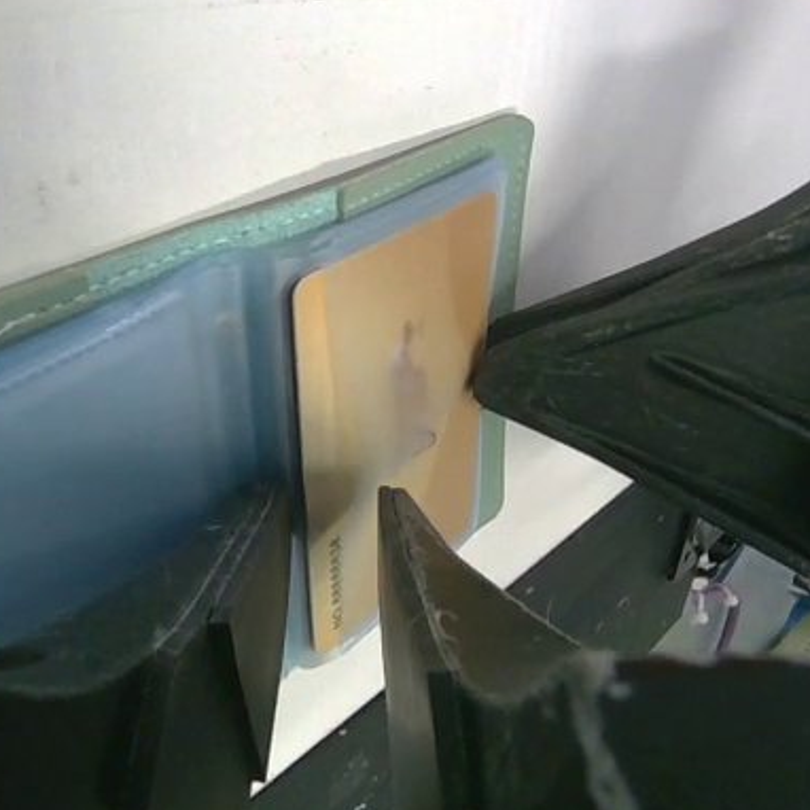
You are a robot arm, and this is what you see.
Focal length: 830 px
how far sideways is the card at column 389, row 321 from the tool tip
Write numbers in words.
one centimetre to the right
